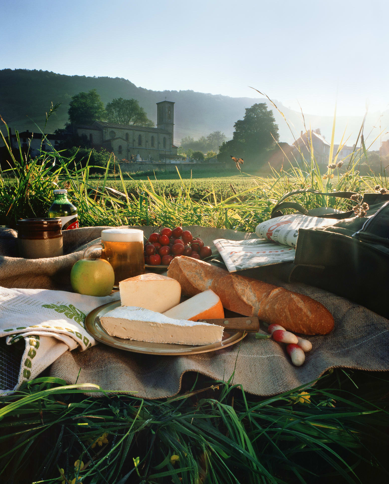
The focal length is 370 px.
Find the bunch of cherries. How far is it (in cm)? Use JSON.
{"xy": [173, 246], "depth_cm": 93.8}
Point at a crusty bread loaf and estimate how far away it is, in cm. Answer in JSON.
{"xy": [253, 296], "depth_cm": 66.3}
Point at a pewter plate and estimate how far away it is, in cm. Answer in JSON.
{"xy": [150, 347], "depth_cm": 53.9}
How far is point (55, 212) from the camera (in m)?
0.998
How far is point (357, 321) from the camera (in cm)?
61.4
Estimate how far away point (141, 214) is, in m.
1.312
